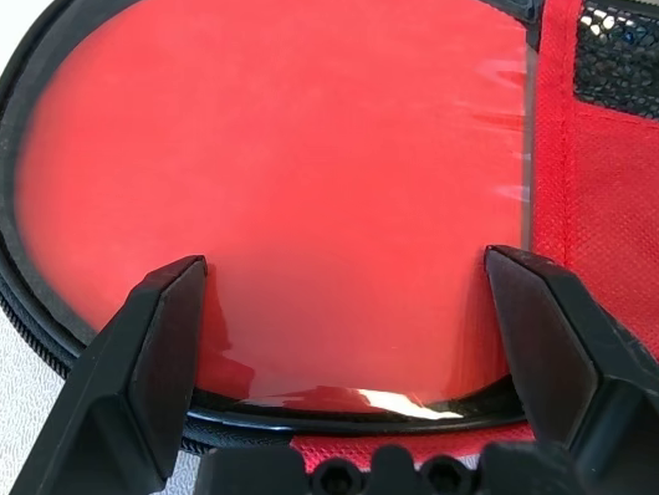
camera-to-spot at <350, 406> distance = 112 mm
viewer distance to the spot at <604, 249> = 136 mm
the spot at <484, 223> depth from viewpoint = 142 mm
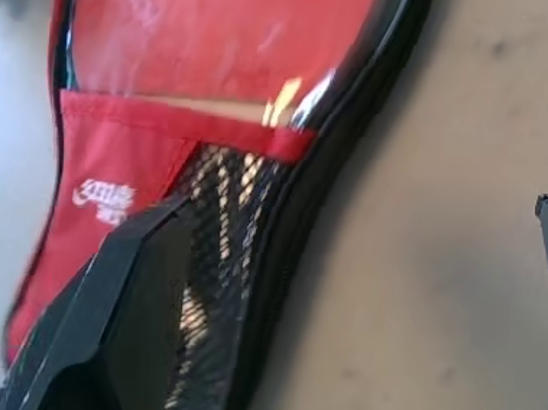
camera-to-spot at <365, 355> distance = 176 mm
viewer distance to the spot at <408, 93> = 179 mm
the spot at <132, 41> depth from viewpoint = 237 mm
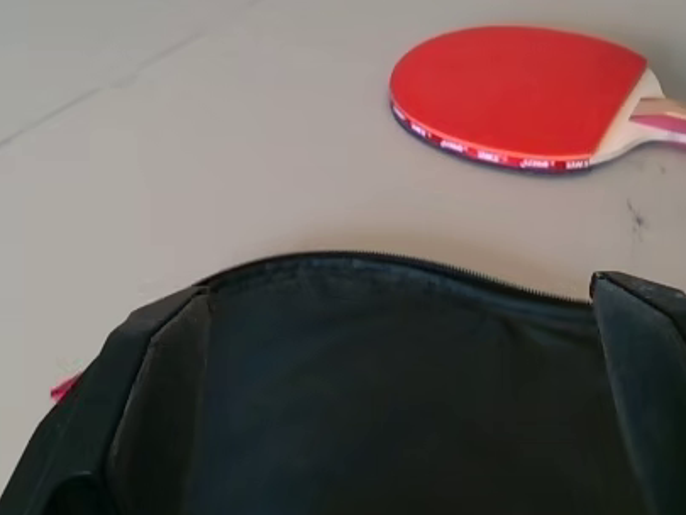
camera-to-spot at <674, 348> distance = 88 mm
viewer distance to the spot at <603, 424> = 239 mm
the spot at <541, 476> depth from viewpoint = 225 mm
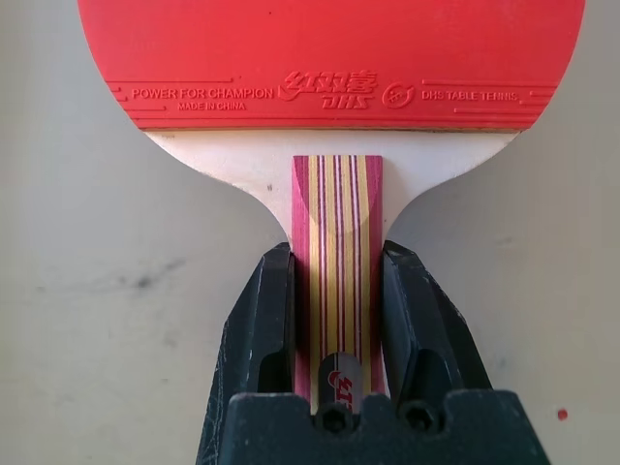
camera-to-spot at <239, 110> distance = 96 mm
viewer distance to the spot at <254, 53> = 90 mm
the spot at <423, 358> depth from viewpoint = 75 mm
